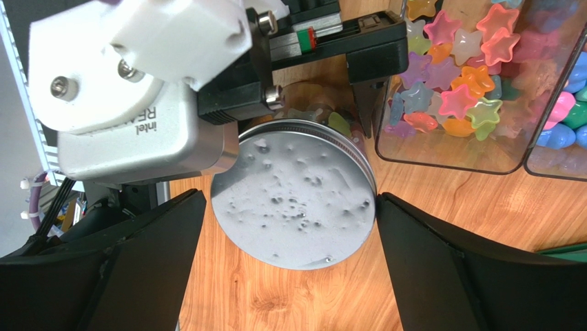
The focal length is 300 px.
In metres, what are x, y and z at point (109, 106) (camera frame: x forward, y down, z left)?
(0.066, -0.013, 0.041)

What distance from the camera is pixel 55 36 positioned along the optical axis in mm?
72

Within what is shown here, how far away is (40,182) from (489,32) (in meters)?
0.411

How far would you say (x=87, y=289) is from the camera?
0.067 meters

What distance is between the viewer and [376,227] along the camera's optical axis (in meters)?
0.266

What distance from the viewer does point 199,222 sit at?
5.77 inches

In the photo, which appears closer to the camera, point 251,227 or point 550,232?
point 251,227

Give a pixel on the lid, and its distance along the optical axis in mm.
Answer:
(294, 192), 145 mm

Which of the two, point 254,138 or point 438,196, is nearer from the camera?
point 254,138

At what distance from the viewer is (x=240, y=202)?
15.3cm

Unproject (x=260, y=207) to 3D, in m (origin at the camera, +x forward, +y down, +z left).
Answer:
(0.152, 0.023, 0.015)

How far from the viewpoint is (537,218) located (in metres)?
0.240

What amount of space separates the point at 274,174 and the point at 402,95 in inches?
4.32

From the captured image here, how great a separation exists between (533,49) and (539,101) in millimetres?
39

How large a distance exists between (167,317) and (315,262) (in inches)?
3.09

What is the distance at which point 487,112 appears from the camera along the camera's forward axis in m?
0.184

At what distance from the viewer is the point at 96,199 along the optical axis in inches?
11.35

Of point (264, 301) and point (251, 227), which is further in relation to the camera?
point (264, 301)
